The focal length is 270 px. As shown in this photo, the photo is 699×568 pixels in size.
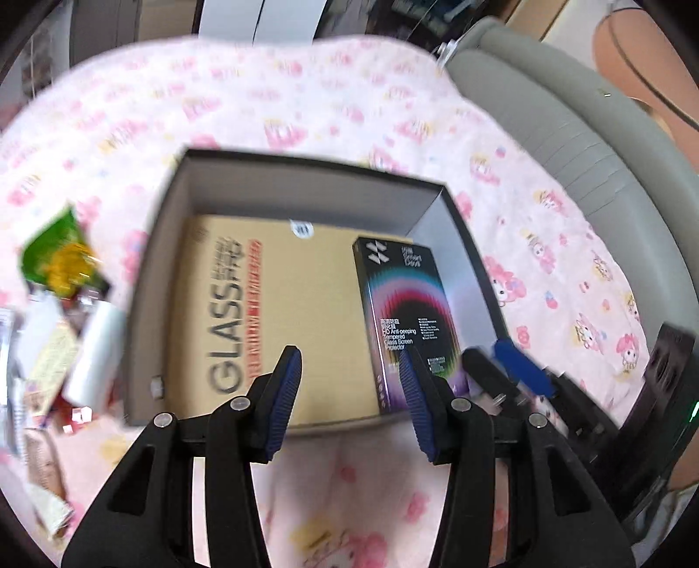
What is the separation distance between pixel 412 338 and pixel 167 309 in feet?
0.703

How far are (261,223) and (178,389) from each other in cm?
18.2

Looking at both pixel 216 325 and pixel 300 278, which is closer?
pixel 216 325

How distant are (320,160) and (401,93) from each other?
523 mm

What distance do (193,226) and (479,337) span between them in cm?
29.3

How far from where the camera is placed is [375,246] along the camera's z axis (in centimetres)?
26.4

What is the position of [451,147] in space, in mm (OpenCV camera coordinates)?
(225, -297, 492)

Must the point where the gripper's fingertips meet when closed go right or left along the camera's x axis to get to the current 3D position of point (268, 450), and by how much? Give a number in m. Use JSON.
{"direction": "left", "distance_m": 0.023}

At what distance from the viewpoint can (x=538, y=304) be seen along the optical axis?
32.5cm

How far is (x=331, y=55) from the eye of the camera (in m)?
0.660

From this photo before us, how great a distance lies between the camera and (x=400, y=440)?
0.759 ft

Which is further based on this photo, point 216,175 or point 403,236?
point 403,236

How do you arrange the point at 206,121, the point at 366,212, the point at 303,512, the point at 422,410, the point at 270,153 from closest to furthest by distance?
the point at 422,410 < the point at 303,512 < the point at 270,153 < the point at 366,212 < the point at 206,121

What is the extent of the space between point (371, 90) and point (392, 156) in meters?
0.326

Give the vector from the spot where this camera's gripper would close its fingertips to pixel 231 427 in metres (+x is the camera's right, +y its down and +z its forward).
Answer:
(-0.035, 0.008, -0.063)

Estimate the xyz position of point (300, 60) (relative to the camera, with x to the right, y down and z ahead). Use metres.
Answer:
(-0.149, -0.706, 0.617)

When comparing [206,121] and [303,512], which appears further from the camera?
[206,121]

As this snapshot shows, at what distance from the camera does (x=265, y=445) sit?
0.066 meters

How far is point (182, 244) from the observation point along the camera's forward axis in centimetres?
22.5

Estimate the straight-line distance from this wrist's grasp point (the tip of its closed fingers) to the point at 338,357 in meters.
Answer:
0.096

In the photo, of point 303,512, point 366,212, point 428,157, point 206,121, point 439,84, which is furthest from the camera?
point 439,84

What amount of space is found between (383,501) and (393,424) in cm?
8.2

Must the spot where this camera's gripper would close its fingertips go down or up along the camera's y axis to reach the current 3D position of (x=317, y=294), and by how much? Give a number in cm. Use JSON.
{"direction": "up", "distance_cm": 2.6}

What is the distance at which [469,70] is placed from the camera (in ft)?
2.496

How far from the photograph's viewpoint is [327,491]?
18.6 cm

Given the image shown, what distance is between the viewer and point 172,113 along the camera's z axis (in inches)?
14.09

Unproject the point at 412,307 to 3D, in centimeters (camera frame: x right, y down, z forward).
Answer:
(5.9, 2.1, 23.9)
